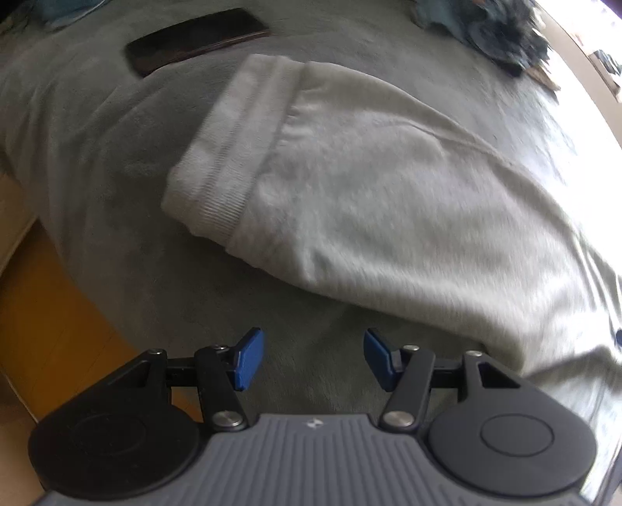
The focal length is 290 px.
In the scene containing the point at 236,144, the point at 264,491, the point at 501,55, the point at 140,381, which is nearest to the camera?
the point at 264,491

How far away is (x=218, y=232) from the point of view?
172 millimetres

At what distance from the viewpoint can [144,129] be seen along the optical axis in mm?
211

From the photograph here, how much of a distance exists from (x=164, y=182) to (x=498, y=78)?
59.0 centimetres

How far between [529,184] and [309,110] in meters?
0.29

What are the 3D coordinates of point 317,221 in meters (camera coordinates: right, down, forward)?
(0.004, -0.031, 0.190)

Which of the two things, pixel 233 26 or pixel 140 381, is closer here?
pixel 140 381

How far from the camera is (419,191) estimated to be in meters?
0.23

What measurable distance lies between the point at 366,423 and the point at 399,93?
0.27 metres

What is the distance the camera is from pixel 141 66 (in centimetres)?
21.8

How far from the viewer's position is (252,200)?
173 mm

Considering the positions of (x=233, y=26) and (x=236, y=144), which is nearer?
(x=236, y=144)

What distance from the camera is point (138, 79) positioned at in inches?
8.55

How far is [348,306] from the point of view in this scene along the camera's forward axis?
0.728 ft

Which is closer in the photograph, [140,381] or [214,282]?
[140,381]

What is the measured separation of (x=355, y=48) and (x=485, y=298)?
33.3 cm

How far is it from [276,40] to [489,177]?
0.964 feet

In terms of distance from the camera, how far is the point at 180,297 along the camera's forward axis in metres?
0.20

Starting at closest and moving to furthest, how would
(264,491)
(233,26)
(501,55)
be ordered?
(264,491), (233,26), (501,55)

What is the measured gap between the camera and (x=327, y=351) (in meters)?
0.21

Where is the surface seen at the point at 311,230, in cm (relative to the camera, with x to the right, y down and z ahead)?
(0.0, -2.5, 18.7)

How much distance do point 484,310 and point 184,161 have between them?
0.24m

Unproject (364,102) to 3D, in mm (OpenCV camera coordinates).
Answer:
(45, -143, 219)
